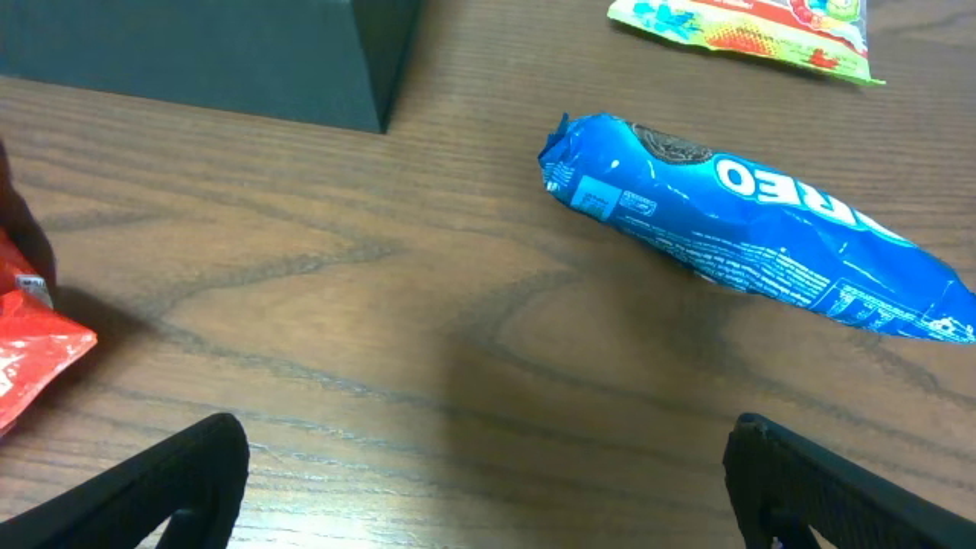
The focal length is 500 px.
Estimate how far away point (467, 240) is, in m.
0.225
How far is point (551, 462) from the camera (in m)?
0.192
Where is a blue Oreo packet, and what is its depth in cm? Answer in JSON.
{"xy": [757, 229], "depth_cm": 19.1}
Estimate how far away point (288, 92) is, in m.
0.223
